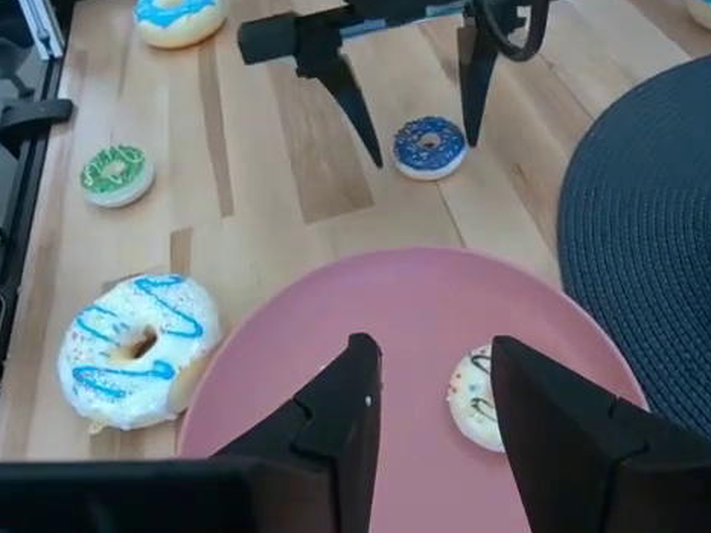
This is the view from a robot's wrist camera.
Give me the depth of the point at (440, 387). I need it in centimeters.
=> 23.5 centimetres
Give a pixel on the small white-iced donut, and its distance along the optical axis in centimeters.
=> (475, 396), 21.6 centimetres
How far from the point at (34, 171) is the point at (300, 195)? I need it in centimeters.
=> 21.6 centimetres
